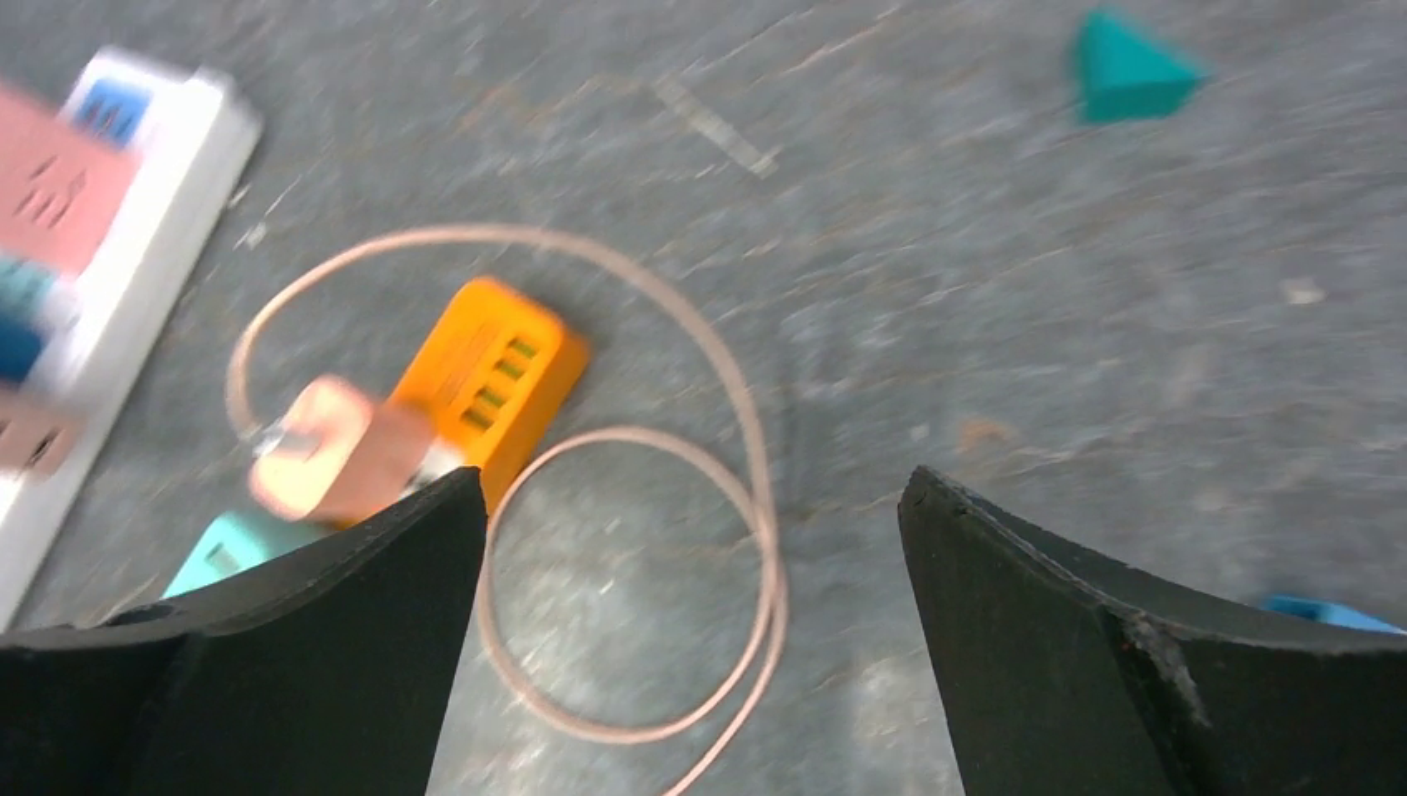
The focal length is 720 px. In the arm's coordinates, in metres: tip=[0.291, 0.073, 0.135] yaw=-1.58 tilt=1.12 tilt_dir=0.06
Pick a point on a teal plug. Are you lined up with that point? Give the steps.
Teal plug: at (1140, 78)
Spot straight below the gripper: (747, 518)
Error right in the image ≈ 0.148 m
Error up in the image ≈ 0.152 m
Image right, in the arm's axes = (cos(yaw), sin(yaw)) = (cos(-1.58), sin(-1.58)) = (-0.009, -1.000)
Image up, in the arm's axes = (-sin(yaw), cos(yaw)) = (1.000, -0.009)
Move = error right × image right + error up × image up = 0.148 × (-0.009, -1.000) + 0.152 × (1.000, -0.009) = (0.151, -0.149) m
Goal = tip + move = (0.291, 0.073) + (0.151, -0.149) = (0.442, -0.076) m
Distance to move = √(0.151² + (-0.149)²) = 0.212 m
Lined up (within 0.02 m)? 0.212 ≥ 0.02, so no
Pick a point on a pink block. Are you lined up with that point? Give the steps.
Pink block: at (65, 174)
Spot straight below the gripper: (747, 518)
Error right in the image ≈ -0.270 m
Error up in the image ≈ 0.139 m
Image right, in the arm's axes = (cos(yaw), sin(yaw)) = (cos(-1.58), sin(-1.58)) = (-0.009, -1.000)
Image up, in the arm's axes = (-sin(yaw), cos(yaw)) = (1.000, -0.009)
Move = error right × image right + error up × image up = -0.270 × (-0.009, -1.000) + 0.139 × (1.000, -0.009) = (0.141, 0.269) m
Goal = tip + move = (0.291, 0.073) + (0.141, 0.269) = (0.432, 0.342) m
Distance to move = √(0.141² + 0.269²) = 0.304 m
Lined up (within 0.02 m)? 0.304 ≥ 0.02, so no
